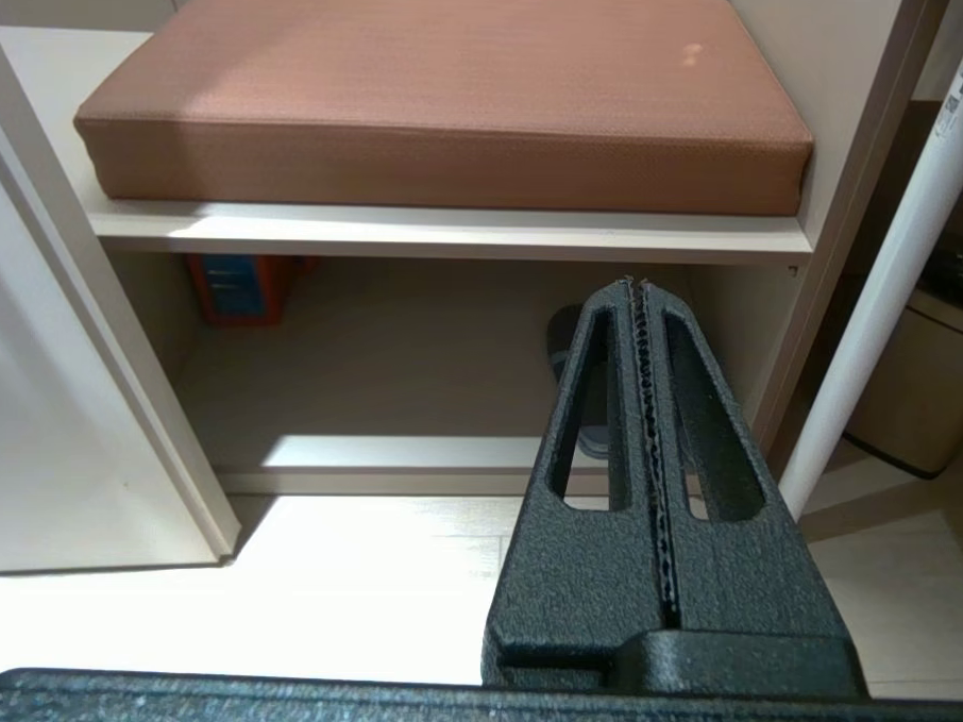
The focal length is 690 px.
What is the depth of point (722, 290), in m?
0.955
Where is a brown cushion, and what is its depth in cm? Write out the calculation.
Pixel: (331, 87)
Opposite edges: (105, 81), (787, 99)
Size in pixels = √((787 − 105)² + (99 − 81)²) = 682 px
True size ≈ 66.0 cm
Depth = focal length × true size / size in pixels = 690 × 66.0 / 682 = 66.8 cm
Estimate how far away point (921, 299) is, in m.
0.849
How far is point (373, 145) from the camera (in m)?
0.629
